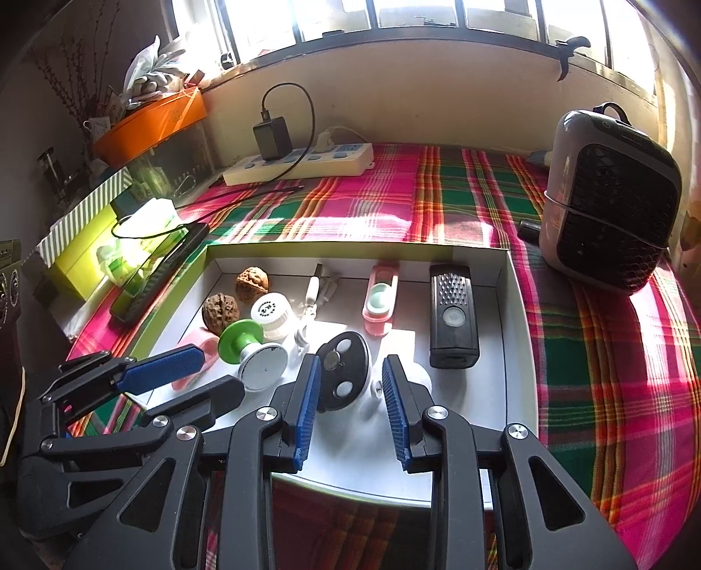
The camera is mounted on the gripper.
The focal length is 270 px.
Quick sanity check: the spot at pixel <185, 200> more than 0.9 meters out from the camera?
Answer:
no
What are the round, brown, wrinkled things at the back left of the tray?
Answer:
Walnuts
The black rectangular remote at <454, 322> or the white power strip at <302, 165>: which one is farther away from the camera?
Answer:
Ranking the black rectangular remote at <454, 322> and the white power strip at <302, 165> by depth, the farther comes out as the white power strip.
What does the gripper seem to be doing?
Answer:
It seems to be reaching into a shallow box of small items, probably to pick up the dark oval object.
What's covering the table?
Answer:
A colourful plaid cloth
Quick one: the spot at <154, 123> nearer the lens than the spot at <270, 311>?
Answer:
no
